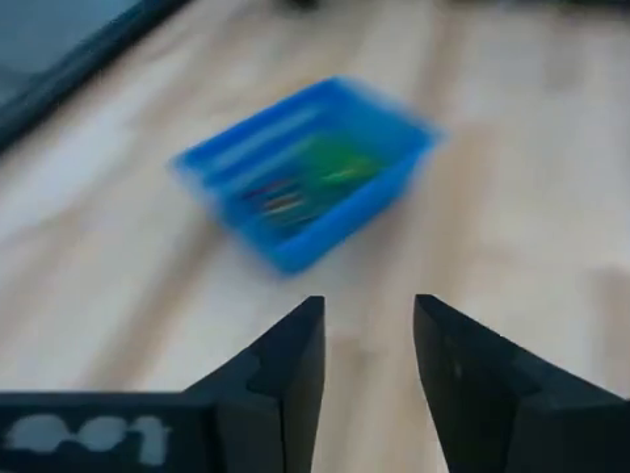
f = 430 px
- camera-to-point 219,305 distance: 29.5 centimeters
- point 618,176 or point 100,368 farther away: Point 618,176
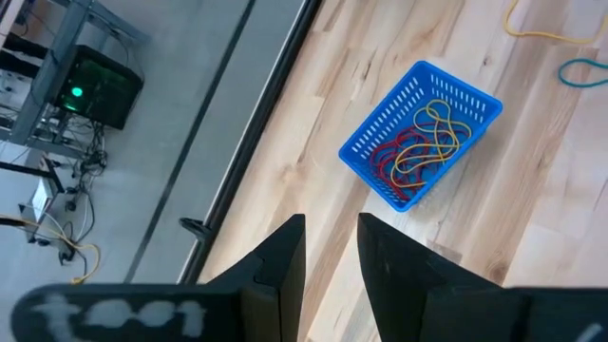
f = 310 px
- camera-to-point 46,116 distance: 241.6 centimeters
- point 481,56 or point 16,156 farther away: Point 16,156
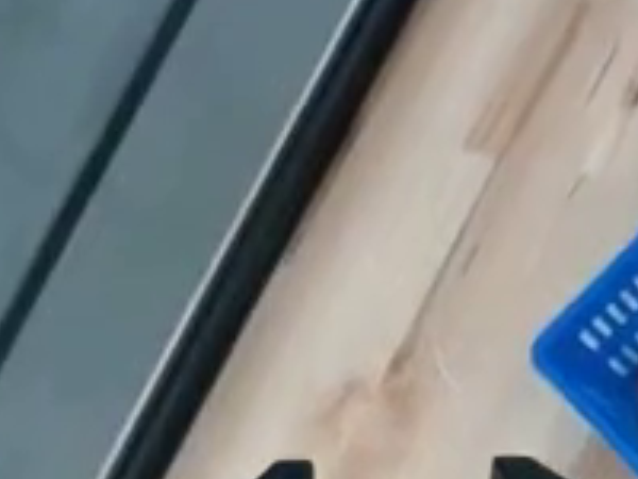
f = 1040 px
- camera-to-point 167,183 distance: 197.3 centimeters
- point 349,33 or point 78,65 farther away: Point 78,65
